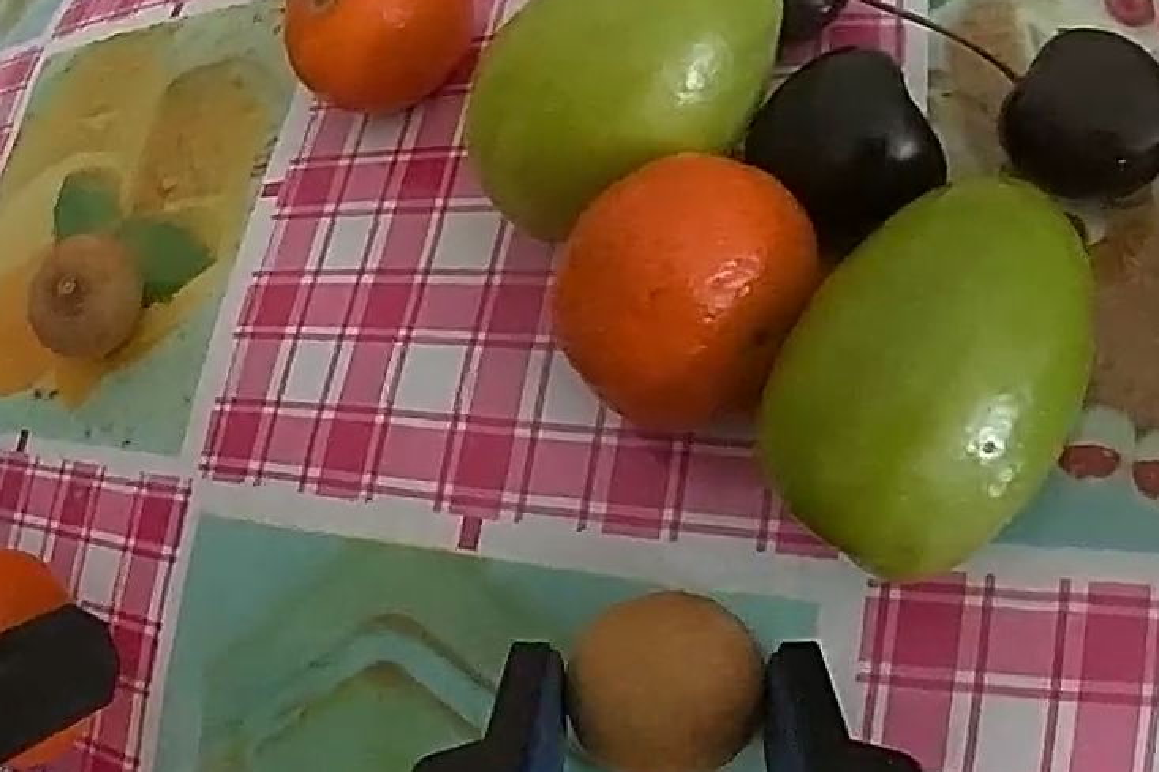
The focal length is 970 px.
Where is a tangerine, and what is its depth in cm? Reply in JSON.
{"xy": [688, 268], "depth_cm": 11.6}
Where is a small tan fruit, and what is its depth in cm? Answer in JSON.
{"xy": [83, 302], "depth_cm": 16.7}
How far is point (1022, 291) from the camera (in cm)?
10.4
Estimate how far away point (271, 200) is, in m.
0.184
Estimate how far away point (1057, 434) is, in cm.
10.7
